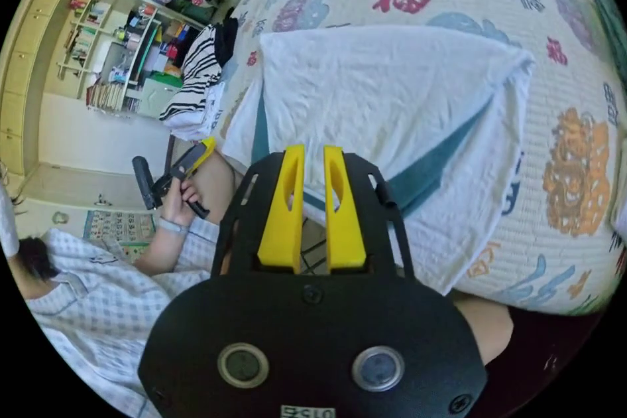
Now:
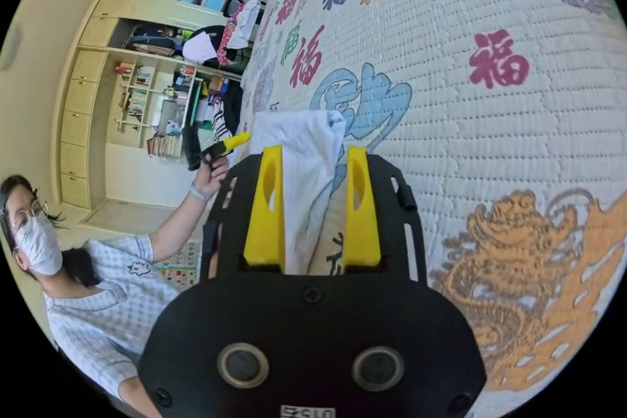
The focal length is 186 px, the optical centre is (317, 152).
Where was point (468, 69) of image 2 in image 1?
[547, 51]
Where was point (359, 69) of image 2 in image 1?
[480, 21]
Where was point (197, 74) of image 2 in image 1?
[156, 16]
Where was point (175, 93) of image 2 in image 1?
[127, 35]
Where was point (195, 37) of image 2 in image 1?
out of view
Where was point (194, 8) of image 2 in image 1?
out of view
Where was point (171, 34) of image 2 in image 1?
out of view
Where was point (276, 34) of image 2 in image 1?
out of view
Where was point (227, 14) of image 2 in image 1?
out of view
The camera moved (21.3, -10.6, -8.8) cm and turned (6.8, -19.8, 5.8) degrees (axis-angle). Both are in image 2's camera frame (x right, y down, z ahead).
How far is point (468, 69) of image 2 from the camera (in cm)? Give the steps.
Same point in image 1: (547, 51)
Lens distortion: too large to triangulate
Depth by eye ≈ 9.6 cm
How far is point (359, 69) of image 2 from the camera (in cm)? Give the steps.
Same point in image 1: (480, 21)
Lens distortion: too large to triangulate
Depth by eye ≈ 18.7 cm
